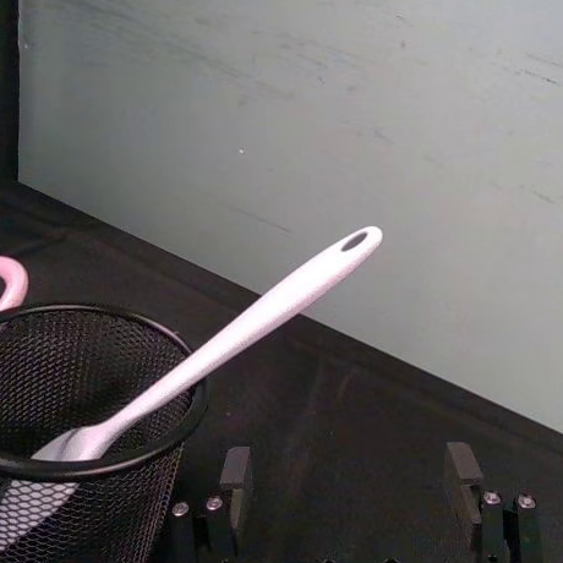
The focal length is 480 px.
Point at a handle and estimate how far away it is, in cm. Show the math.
Pixel: (335, 263)
Edge pixels: (109, 431), (380, 229)
Apparent span = √((380 - 109)² + (431 - 229)²) = 338 px
Physical span ≈ 12.9 cm
Distance = focal length · physical span / apparent span = 480 · 12.9 / 338 = 18.3 cm
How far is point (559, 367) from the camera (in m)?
0.70
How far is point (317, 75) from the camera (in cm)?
65.9
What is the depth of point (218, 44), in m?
0.69
